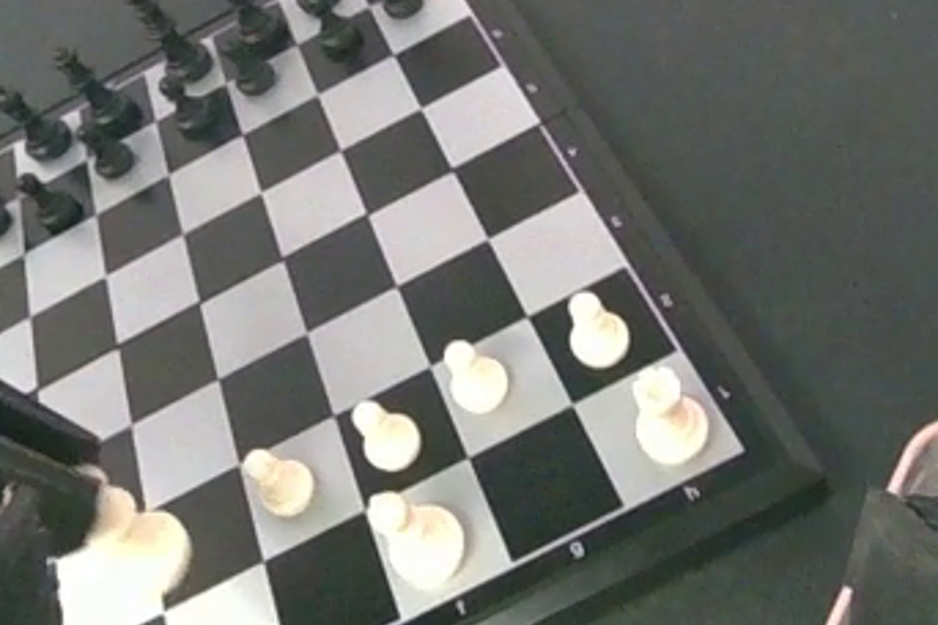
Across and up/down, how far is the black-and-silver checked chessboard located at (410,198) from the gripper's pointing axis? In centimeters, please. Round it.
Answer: 1 to the left, 8 down
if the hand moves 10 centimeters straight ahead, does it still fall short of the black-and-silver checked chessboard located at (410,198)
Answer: Yep.
